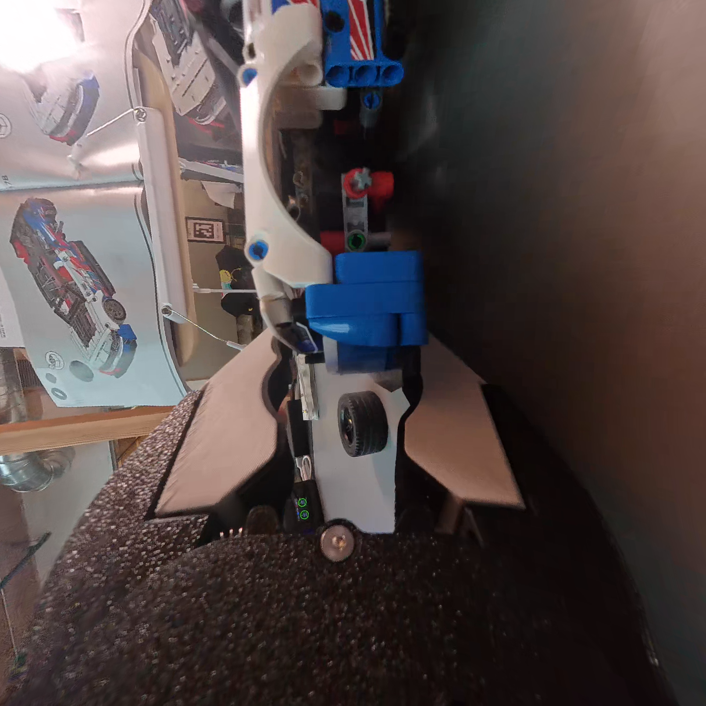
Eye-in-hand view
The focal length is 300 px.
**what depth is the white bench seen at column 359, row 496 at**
~26 cm

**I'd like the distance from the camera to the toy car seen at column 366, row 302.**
~8 cm

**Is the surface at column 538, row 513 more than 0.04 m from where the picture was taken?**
yes

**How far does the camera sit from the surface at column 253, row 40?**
~8 cm

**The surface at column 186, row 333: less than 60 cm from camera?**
yes

